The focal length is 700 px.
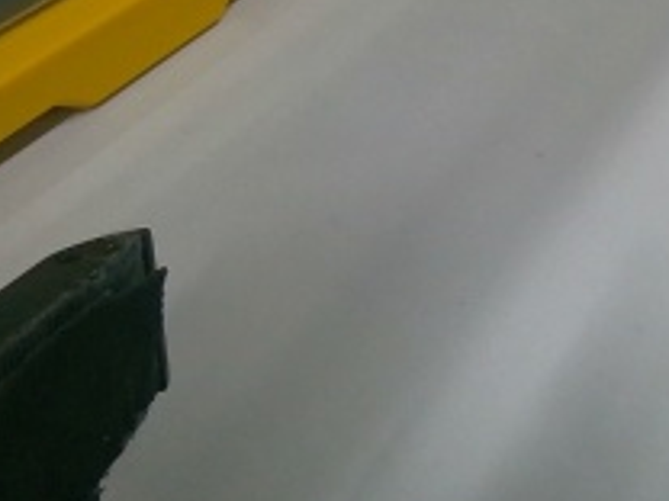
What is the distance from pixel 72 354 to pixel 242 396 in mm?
87

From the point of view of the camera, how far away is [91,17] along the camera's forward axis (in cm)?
18.7

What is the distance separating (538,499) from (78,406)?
0.329 feet

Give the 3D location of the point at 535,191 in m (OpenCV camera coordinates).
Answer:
(0.054, -0.016, 0.182)

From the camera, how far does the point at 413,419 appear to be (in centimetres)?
15.2

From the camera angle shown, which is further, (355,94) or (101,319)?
(355,94)

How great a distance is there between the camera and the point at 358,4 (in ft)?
0.74

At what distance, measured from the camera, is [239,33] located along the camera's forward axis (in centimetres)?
21.9

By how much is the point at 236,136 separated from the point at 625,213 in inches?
4.25

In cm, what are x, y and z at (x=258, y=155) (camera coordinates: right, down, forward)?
(-2.0, -2.6, 19.3)

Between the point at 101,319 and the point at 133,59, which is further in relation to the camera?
the point at 133,59

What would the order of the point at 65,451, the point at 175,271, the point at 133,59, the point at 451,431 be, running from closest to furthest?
the point at 65,451 → the point at 451,431 → the point at 175,271 → the point at 133,59

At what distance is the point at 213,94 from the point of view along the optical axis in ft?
0.68

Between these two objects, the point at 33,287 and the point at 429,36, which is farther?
the point at 429,36

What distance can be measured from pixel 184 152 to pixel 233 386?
6.9 centimetres

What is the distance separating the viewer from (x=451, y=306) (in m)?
0.17

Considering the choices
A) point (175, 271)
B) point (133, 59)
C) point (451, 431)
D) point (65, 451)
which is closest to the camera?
point (65, 451)

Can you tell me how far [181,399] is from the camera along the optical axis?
15.8 centimetres

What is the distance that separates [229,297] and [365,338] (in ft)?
0.11

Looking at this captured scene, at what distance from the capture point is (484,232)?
17.6cm

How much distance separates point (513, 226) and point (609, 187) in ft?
0.10

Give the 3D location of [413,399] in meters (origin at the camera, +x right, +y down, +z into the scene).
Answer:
(0.018, 0.033, 0.154)

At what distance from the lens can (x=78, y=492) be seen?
76mm
